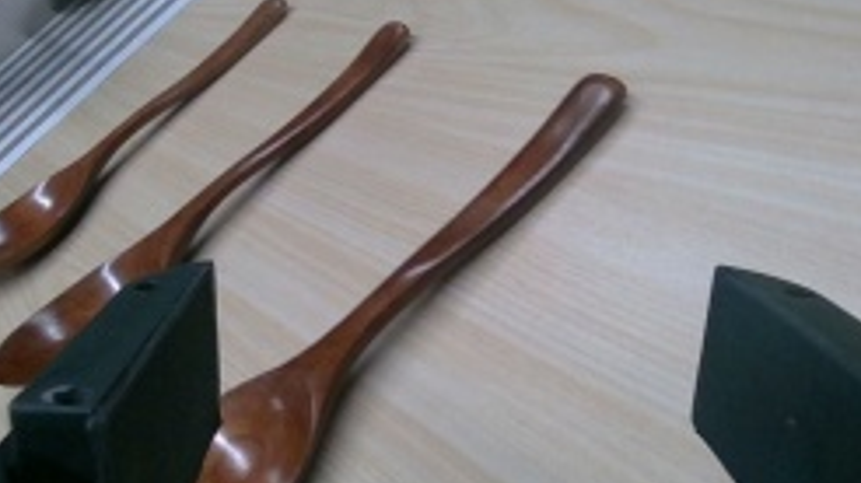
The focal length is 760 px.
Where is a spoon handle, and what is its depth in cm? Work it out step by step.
Pixel: (579, 124)
Edge pixels: (324, 373), (616, 81)
Apparent size = √((616 − 324)² + (373 − 81)²) = 413 px
Actual size ≈ 11.1 cm
Distance from the camera = focal length × actual size / apparent size = 760 × 11.1 / 413 = 20.4 cm
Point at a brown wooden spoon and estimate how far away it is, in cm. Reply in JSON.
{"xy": [33, 222], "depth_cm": 30.5}
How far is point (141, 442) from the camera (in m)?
0.074
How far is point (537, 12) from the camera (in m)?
0.261
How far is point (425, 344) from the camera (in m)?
0.190
